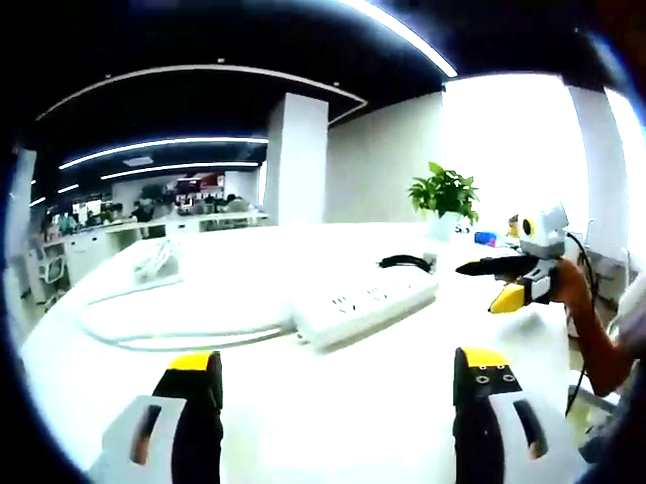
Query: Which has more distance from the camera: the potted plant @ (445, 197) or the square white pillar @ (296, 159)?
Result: The square white pillar
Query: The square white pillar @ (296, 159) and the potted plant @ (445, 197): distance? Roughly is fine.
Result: 92 inches
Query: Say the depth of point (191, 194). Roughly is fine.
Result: 149 inches
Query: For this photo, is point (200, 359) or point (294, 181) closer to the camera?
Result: Point (200, 359)
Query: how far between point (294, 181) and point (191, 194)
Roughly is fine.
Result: 107 inches
